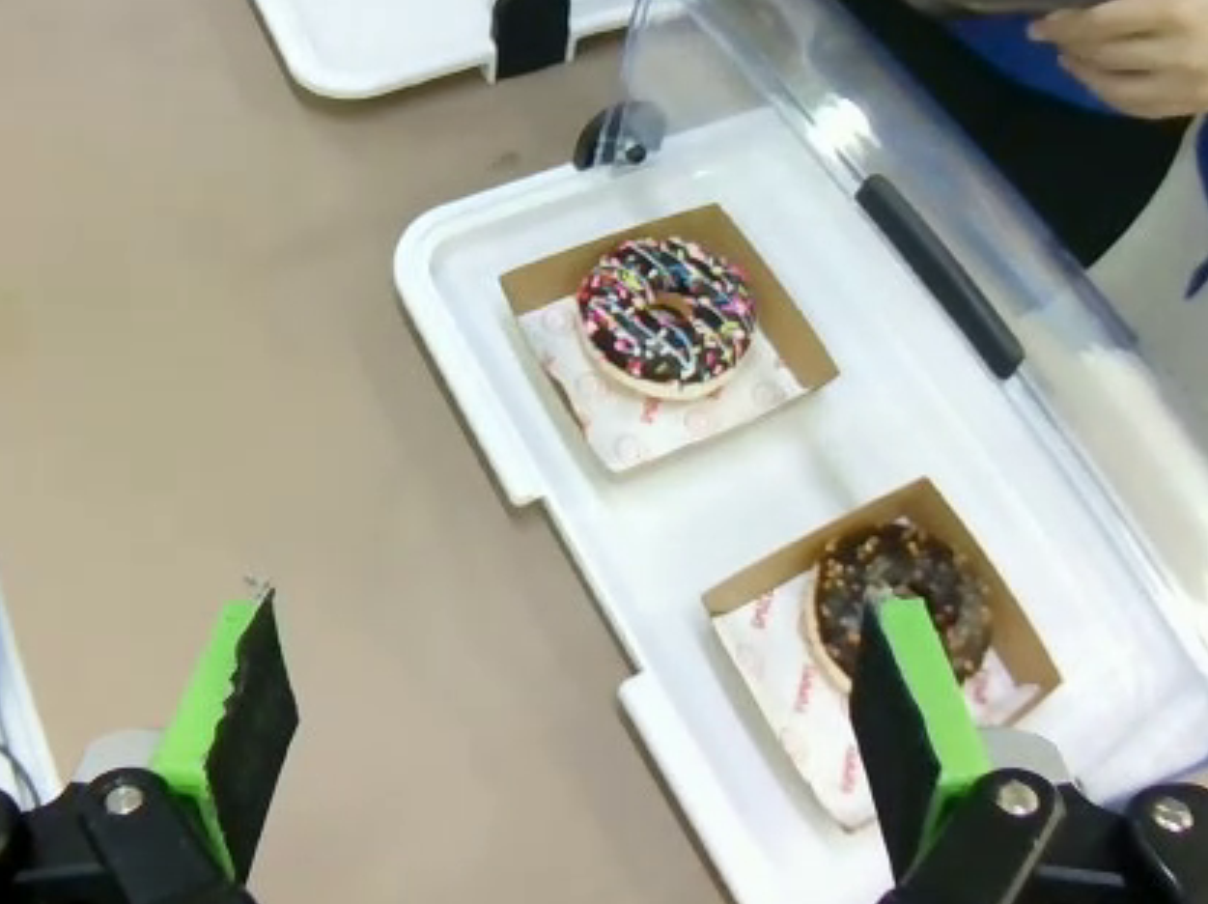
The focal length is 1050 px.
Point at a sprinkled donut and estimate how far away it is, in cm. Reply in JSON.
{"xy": [667, 311], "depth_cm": 54.0}
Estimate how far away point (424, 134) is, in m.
0.647
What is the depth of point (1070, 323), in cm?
37.4
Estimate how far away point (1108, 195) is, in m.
0.748
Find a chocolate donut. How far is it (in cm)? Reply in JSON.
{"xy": [899, 557], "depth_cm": 48.2}
